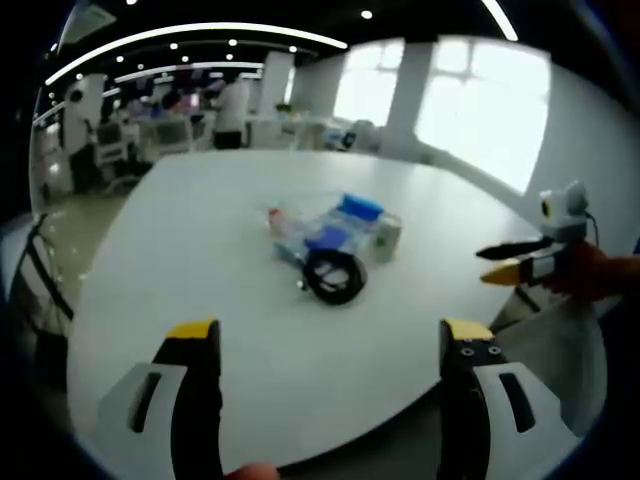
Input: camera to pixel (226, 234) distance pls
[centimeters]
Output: I'd estimate 39.2 cm.
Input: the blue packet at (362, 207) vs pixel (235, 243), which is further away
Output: Probably the blue packet at (362, 207).
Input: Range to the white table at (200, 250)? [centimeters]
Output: Looks like 33.8 cm.
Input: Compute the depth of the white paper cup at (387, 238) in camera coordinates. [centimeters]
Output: 40.0 cm from the camera.
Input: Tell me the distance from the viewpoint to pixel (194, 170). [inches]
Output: The camera is 25.8 in from pixel (194, 170).
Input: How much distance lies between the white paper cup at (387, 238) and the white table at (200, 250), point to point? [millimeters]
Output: Roughly 354 mm.
